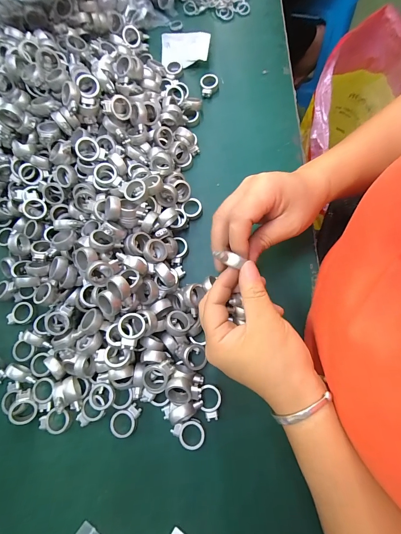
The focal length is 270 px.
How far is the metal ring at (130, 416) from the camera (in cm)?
27.6
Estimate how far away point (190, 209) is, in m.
0.329
